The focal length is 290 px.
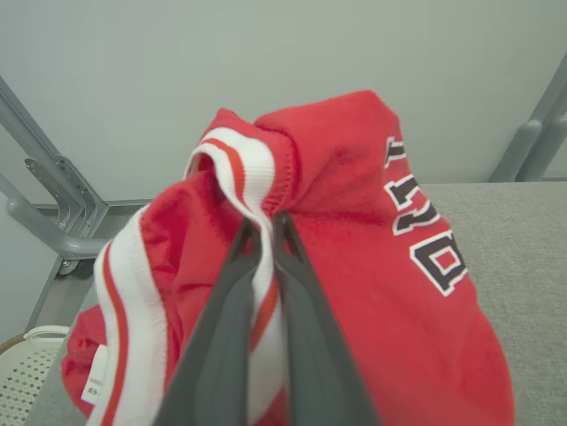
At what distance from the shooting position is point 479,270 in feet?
0.696

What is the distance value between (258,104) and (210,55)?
107mm

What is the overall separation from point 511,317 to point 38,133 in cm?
64.7

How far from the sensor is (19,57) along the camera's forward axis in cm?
35.3

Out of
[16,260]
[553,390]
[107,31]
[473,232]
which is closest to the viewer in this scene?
[553,390]

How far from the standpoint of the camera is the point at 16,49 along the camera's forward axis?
1.133 ft

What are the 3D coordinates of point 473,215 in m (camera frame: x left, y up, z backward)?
(-0.154, -0.001, -0.244)

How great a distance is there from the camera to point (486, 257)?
0.217m

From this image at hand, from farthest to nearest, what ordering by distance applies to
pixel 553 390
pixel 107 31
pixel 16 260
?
pixel 16 260, pixel 107 31, pixel 553 390

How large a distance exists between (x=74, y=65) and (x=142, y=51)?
10.5cm

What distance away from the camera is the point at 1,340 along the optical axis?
1.379ft

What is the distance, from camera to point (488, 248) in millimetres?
222

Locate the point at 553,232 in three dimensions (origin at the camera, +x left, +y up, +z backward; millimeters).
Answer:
(-201, -15, -225)

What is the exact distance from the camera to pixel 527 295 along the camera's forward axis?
7.76 inches

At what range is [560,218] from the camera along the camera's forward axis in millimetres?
233

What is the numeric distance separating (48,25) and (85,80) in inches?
3.22

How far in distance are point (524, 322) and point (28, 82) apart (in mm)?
626

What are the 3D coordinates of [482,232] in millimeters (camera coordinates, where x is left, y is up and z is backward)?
(-152, -15, -232)

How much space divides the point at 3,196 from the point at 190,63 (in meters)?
0.388

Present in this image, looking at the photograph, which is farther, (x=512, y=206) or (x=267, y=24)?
(x=267, y=24)

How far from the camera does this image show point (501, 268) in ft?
0.692

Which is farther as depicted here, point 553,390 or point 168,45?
point 168,45

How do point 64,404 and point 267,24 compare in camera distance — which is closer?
point 64,404
